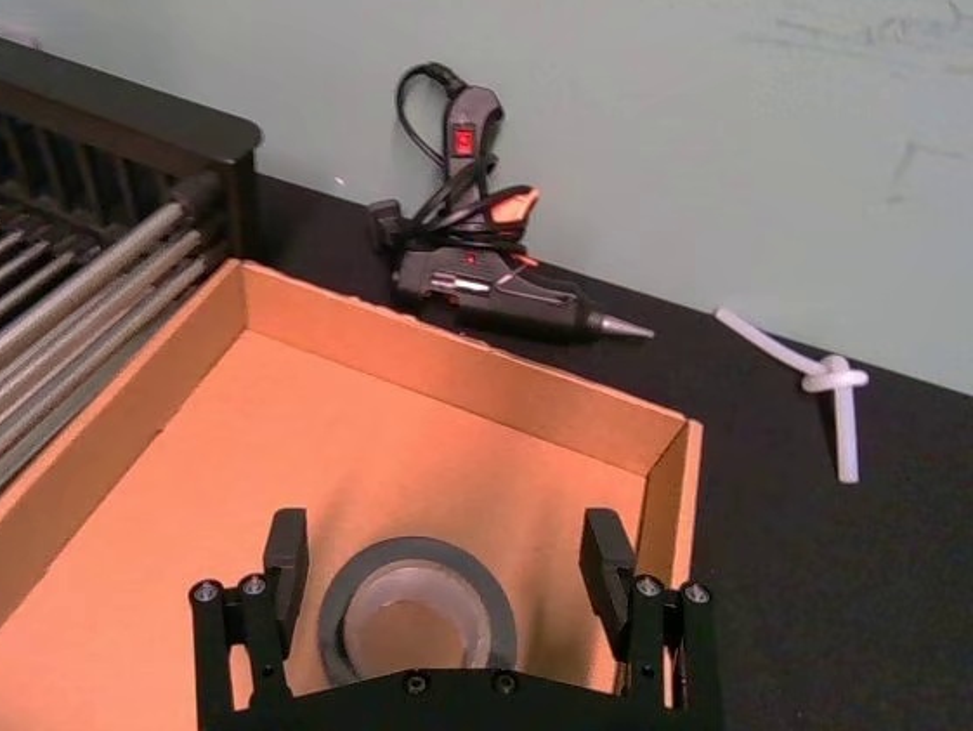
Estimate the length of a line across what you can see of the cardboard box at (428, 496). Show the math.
True size ≈ 22.2 cm
Edge pixels: (2, 496), (694, 496)
Size in pixels = 694 − 2 = 692 px
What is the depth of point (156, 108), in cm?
28.7
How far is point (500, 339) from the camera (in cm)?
33.4
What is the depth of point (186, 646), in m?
0.217
